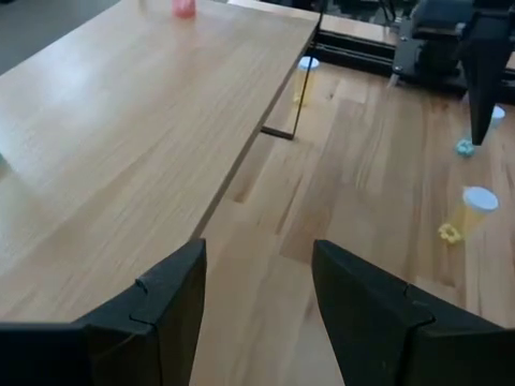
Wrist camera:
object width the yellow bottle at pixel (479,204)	2.6 cm
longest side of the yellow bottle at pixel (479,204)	6.6 cm
